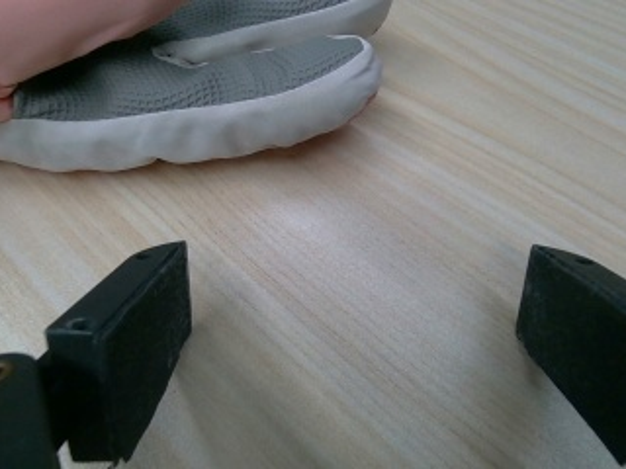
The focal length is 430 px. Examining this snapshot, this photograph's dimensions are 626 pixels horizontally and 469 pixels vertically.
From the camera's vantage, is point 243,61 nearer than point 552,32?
Yes

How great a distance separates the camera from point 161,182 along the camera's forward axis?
4.98 inches

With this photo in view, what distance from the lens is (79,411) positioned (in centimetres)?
6.0

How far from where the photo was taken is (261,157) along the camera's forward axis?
0.430ft

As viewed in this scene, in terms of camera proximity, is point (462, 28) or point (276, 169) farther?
point (462, 28)

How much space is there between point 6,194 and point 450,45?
0.15 metres

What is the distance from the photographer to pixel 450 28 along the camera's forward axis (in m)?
0.16

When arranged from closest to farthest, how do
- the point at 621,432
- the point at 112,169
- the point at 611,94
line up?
the point at 621,432, the point at 112,169, the point at 611,94

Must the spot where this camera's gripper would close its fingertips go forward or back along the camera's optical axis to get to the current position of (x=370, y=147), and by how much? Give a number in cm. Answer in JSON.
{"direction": "forward", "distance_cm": 2.0}

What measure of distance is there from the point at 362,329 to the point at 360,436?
2.4 centimetres

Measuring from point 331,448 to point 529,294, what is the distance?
0.05m

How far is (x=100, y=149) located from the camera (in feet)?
0.37

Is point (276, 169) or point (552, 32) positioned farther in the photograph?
point (552, 32)

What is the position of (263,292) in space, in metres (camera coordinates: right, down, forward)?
(-0.013, 0.015, 0.110)

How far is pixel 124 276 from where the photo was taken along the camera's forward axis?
0.07 metres

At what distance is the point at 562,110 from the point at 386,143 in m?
0.06

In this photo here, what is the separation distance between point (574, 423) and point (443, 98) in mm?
101

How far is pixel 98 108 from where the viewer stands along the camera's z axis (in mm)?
109

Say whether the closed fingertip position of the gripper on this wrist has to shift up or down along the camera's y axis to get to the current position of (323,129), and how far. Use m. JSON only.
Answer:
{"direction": "up", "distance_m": 0.035}

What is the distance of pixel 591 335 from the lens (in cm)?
6.9

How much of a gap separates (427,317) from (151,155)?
8.5 cm

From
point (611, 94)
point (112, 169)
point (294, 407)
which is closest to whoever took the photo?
point (294, 407)

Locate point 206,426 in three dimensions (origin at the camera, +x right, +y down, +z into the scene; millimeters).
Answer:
(-24, 43, 95)

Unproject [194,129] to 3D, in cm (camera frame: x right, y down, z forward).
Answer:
(-3.1, -2.7, 11.0)

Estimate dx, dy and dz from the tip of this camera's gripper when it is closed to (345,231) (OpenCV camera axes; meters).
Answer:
(0.000, -0.007, 0.006)

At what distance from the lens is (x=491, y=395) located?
98mm

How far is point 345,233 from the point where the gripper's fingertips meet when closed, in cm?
0.9
